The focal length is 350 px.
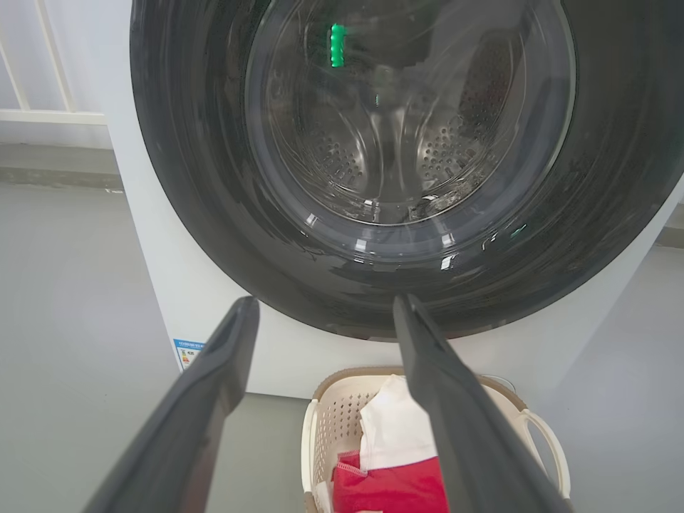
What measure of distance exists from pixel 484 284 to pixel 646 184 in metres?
0.179

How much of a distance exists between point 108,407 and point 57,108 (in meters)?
1.129

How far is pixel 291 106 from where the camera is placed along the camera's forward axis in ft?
1.225

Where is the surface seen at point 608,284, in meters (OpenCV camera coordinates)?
(0.309, 0.033, 0.406)

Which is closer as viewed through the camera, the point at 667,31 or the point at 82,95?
the point at 667,31

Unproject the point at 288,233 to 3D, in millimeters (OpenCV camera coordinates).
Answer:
(-65, -28, 426)

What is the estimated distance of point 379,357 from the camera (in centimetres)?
54.1

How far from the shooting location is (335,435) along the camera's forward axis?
1.623 ft

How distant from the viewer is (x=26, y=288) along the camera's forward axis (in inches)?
28.66

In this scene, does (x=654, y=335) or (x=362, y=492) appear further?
(x=654, y=335)

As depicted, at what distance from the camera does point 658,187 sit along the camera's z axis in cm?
31.5

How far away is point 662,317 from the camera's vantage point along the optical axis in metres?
0.977

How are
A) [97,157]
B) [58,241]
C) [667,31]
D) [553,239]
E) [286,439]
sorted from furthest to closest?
[97,157], [58,241], [286,439], [553,239], [667,31]

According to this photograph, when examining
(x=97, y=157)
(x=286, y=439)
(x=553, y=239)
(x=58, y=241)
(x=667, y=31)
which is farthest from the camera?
(x=97, y=157)

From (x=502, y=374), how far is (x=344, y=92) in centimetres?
44.3

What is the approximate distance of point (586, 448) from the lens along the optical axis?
608 millimetres

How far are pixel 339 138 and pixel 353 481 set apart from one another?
0.450 metres

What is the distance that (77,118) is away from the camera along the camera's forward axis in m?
1.125

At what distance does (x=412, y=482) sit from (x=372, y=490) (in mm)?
55

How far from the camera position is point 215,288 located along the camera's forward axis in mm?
469

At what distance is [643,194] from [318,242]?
33.2cm

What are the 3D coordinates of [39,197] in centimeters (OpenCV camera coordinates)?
(-96.9, -19.1, 104.5)

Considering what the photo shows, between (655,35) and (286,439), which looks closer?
(655,35)
